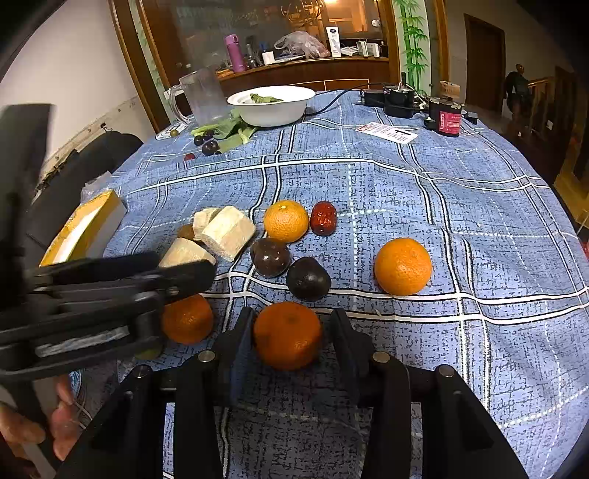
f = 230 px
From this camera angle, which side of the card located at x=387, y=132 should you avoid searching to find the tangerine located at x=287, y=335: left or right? right
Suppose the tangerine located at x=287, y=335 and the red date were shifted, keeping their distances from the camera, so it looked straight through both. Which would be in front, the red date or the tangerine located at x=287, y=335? the tangerine
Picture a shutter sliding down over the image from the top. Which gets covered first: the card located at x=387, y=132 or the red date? the card
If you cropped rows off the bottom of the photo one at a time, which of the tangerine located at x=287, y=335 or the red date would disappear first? the tangerine
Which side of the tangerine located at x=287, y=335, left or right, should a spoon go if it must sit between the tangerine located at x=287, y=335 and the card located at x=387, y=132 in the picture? right
